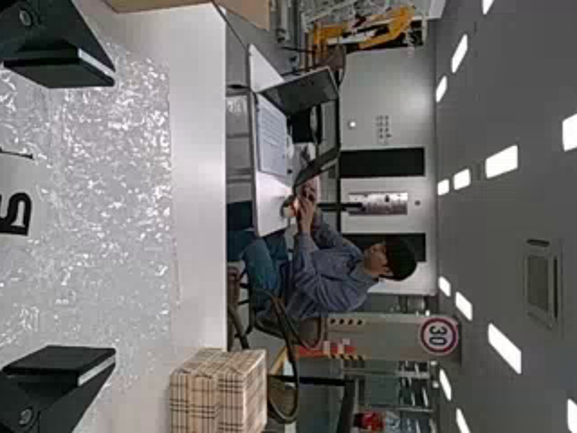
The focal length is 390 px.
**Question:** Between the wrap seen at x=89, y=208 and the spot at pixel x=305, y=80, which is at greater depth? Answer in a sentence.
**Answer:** Between the wrap seen at x=89, y=208 and the spot at pixel x=305, y=80, the object deeper in the scene is the spot at pixel x=305, y=80.

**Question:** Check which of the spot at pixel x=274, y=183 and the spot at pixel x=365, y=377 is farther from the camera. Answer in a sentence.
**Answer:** Between the spot at pixel x=274, y=183 and the spot at pixel x=365, y=377, the object deeper in the scene is the spot at pixel x=365, y=377.

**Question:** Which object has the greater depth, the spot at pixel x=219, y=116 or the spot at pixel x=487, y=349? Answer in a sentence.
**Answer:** Between the spot at pixel x=487, y=349 and the spot at pixel x=219, y=116, the one that lies farther from the camera is the spot at pixel x=487, y=349.

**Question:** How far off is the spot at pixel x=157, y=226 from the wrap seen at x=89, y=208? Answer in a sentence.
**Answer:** From the wrap seen at x=89, y=208 to the spot at pixel x=157, y=226 it is 10cm.

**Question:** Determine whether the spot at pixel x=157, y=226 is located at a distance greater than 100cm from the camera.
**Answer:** nope

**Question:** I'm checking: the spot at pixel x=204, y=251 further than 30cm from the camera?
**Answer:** yep

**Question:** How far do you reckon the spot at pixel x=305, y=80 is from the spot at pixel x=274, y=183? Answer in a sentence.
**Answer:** Measured point to point, the spot at pixel x=305, y=80 and the spot at pixel x=274, y=183 are 37cm apart.

